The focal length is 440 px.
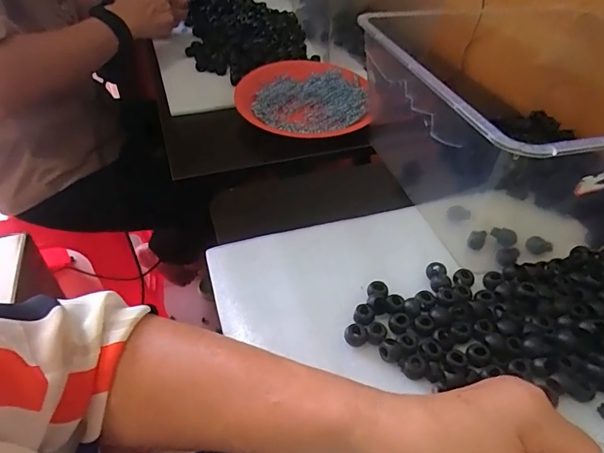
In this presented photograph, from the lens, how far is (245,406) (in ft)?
0.849

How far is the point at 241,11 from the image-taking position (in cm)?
77.4

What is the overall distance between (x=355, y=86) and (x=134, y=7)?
35.8 centimetres

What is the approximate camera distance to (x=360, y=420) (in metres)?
0.245

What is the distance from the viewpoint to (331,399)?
0.254 m

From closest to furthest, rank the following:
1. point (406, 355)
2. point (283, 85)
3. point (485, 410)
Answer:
point (485, 410) → point (406, 355) → point (283, 85)

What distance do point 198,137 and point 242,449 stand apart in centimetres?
47.3

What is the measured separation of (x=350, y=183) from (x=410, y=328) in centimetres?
24.3

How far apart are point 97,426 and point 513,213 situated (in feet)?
1.387

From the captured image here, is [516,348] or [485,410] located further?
[516,348]

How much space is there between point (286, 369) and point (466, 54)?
0.696 meters

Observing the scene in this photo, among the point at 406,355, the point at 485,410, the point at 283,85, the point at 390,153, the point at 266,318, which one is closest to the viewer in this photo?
the point at 485,410

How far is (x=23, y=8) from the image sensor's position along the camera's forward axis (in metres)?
0.590

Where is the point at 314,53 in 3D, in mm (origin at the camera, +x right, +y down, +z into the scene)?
(21, -287, 725)

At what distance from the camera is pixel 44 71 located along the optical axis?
593mm

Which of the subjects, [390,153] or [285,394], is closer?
[285,394]

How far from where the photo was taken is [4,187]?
744 mm

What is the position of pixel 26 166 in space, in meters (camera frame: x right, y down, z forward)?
(-0.457, -0.100, 0.725)

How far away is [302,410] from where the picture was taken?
0.253 metres

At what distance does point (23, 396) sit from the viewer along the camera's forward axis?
0.236 m

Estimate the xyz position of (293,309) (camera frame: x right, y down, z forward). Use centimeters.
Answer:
(-0.7, 7.0, 36.9)

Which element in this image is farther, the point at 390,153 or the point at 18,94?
the point at 18,94

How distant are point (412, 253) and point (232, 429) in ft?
0.750
